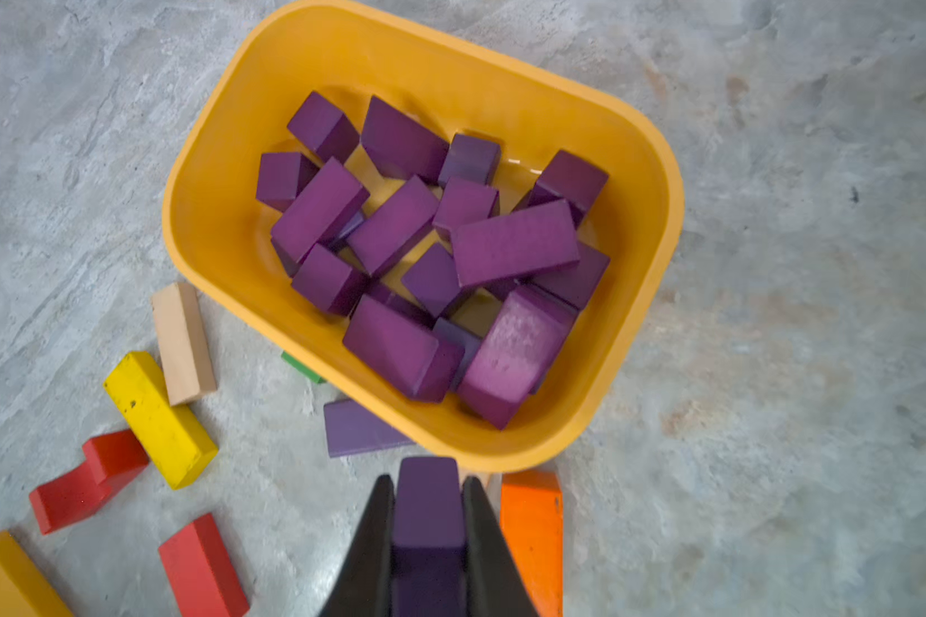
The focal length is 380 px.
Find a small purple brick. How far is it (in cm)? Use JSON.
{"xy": [395, 228], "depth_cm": 21.2}
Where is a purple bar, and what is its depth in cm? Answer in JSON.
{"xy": [518, 244], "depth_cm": 17.9}
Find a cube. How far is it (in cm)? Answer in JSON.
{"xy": [470, 200], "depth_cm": 20.2}
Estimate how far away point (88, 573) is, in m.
0.237
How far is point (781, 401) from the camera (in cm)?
18.3
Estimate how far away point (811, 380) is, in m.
0.182
